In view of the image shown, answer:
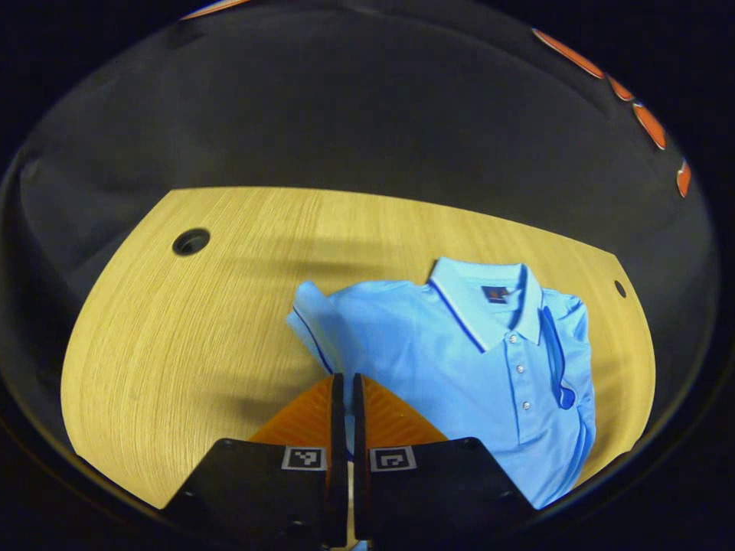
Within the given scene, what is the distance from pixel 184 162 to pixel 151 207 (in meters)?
0.119

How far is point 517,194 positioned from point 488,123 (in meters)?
0.148

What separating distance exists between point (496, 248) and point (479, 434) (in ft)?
0.933

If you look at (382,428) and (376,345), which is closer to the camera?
(382,428)

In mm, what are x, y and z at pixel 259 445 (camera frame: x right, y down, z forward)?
(-35, 66, 58)

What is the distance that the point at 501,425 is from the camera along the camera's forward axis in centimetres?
16.5

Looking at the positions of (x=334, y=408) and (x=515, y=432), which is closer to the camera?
(x=334, y=408)

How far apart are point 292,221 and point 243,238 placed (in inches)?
2.77

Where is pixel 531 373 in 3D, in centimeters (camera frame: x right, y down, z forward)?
(18.1, 11.8, 20.1)

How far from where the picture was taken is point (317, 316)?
19.2cm

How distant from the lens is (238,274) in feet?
0.792

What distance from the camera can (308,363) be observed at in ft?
0.631

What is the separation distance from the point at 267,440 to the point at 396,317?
0.173 m

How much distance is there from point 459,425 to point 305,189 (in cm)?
39.9

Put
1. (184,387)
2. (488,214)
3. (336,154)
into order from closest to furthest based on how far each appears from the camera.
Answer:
(184,387) → (336,154) → (488,214)

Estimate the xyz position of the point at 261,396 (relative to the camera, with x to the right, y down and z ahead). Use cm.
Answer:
(-8.5, 11.3, 16.4)

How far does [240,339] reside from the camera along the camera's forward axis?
194 millimetres

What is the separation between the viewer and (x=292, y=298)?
233 millimetres

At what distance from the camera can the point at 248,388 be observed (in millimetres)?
166

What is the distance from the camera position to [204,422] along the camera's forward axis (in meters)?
0.134

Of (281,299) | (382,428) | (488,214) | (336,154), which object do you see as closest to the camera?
(382,428)

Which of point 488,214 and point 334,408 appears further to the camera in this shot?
point 488,214

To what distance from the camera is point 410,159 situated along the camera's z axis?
0.294 m
